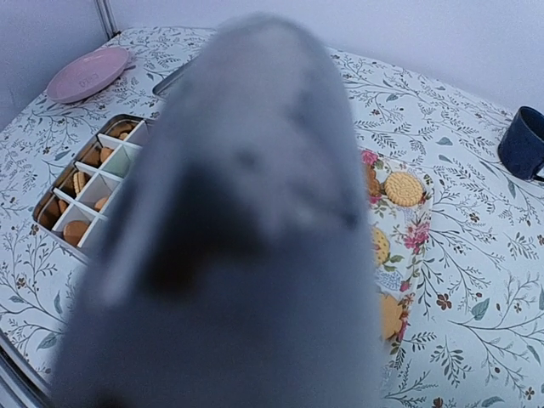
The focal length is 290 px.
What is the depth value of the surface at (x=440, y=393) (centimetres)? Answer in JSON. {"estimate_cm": 19.7}
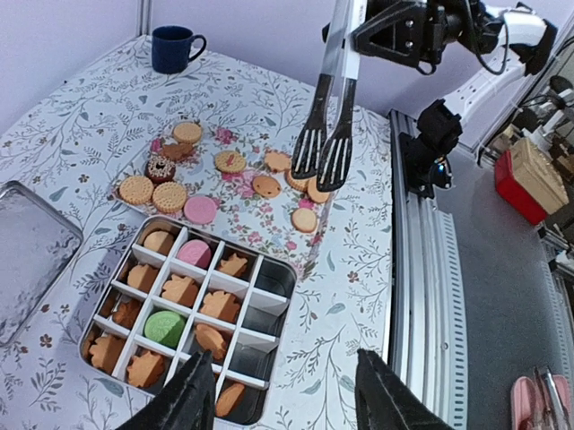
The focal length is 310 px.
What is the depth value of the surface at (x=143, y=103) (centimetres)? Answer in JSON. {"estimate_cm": 50.9}
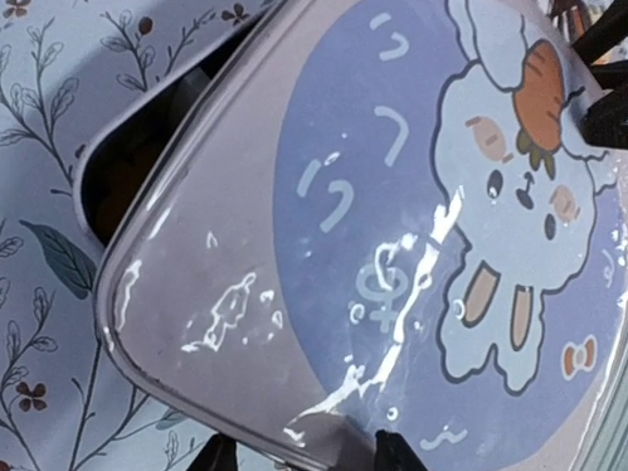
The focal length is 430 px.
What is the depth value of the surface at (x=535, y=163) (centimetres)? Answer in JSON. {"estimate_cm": 13.3}
